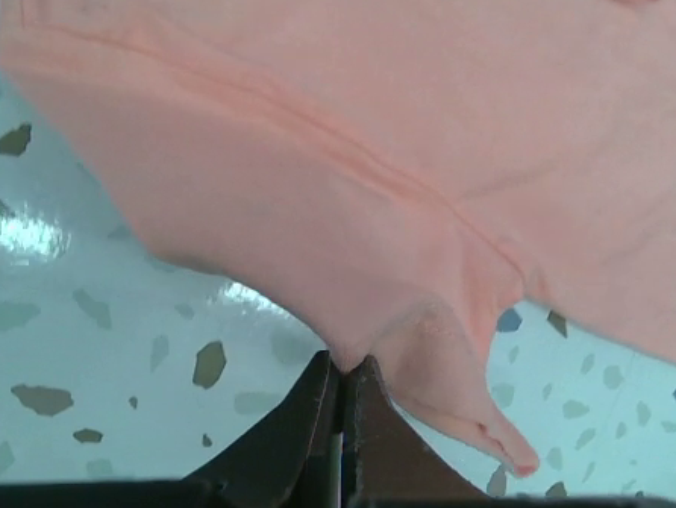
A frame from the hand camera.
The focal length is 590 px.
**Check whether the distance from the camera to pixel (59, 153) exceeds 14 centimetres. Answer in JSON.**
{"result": true}

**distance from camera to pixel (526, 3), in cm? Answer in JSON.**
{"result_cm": 24.4}

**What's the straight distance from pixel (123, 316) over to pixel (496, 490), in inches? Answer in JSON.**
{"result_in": 8.0}

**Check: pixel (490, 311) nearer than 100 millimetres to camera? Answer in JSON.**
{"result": false}

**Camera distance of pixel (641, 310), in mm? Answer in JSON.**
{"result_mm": 296}

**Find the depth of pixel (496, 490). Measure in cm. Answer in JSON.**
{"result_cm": 29.6}

